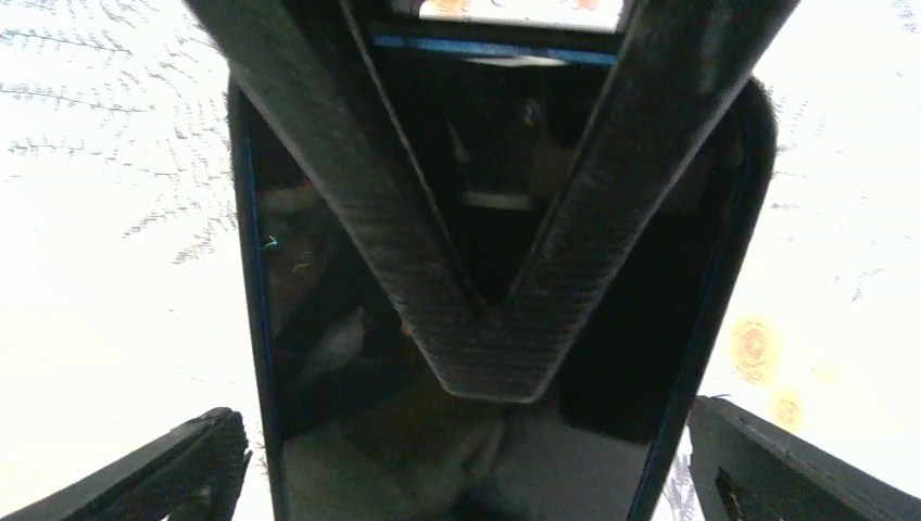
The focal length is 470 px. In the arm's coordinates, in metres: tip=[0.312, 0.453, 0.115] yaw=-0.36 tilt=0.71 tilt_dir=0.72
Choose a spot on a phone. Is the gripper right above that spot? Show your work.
Phone: pixel (326, 326)
Going straight down, the gripper lands at: (471, 430)
Gap right in the image: about -0.030 m
Gap up in the image: about 0.021 m
Image right, in the arm's axes = (cos(yaw), sin(yaw)) = (cos(-0.36), sin(-0.36)) = (0.936, -0.352)
Image up, in the arm's axes = (-sin(yaw), cos(yaw)) = (0.352, 0.936)
Move = gap right * image right + gap up * image up = -0.030 * (0.936, -0.352) + 0.021 * (0.352, 0.936) = (-0.021, 0.030) m
Goal = tip + move = (0.312, 0.453) + (-0.021, 0.030) = (0.291, 0.483) m
Length of the move = sqrt((-0.021)^2 + 0.030^2) = 0.037 m
Lined up (within 0.02 m)? 0.037 >= 0.02, so no
